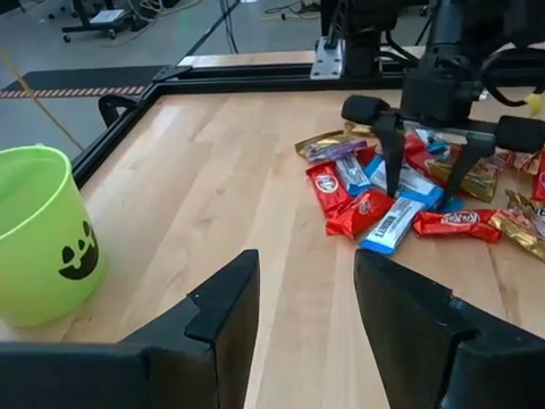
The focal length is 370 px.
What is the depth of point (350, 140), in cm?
48.1
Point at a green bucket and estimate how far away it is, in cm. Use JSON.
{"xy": [3, 244], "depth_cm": 26.6}
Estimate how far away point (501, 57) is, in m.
0.58
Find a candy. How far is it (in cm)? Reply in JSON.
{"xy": [357, 217], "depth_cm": 37.0}
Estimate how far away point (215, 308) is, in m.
0.07
